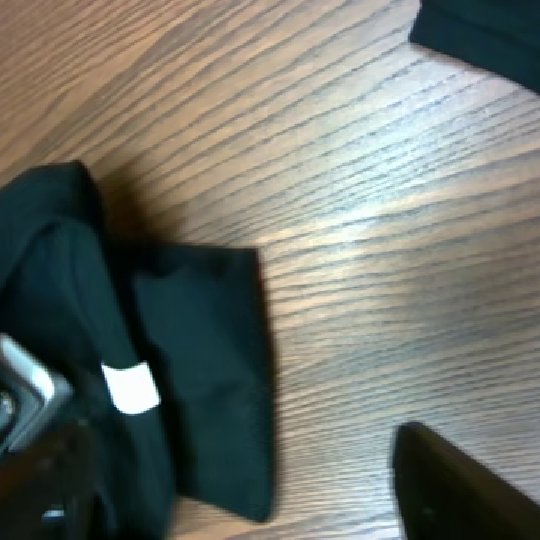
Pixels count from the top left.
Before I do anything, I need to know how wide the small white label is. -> Probably around 2.3 centimeters.
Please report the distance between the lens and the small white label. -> Depth: 25.2 centimeters.
